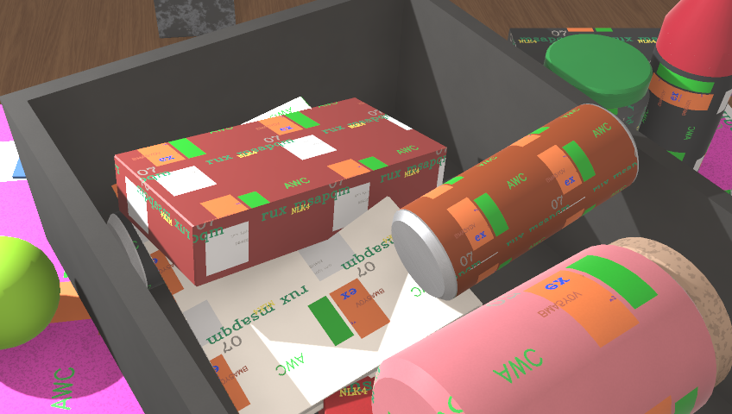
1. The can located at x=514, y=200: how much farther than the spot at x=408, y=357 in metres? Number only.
0.08
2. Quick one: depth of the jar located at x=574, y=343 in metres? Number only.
0.32
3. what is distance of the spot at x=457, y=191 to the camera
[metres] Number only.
0.40
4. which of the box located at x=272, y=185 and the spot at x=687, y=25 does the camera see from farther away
spot at x=687, y=25
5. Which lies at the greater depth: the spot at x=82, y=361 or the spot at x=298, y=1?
spot at x=298, y=1
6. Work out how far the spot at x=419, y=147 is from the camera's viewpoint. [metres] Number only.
0.48
